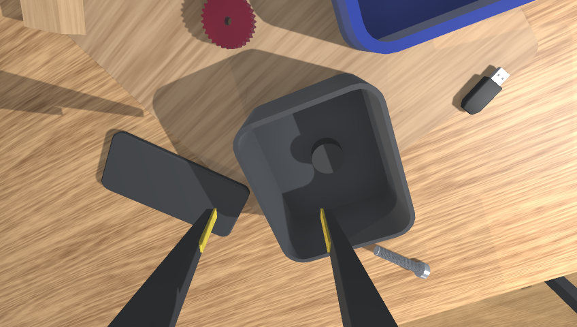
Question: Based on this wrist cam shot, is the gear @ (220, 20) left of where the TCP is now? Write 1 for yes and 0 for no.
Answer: 1

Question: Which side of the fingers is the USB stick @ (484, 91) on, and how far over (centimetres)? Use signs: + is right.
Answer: 19.2

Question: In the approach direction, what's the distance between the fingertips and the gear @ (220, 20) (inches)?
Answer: 4.5

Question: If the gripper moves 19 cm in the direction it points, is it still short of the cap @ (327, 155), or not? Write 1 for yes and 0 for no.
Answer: 0

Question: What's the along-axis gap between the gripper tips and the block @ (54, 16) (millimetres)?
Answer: 107

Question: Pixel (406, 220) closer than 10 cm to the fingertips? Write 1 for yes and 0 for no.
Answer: 0

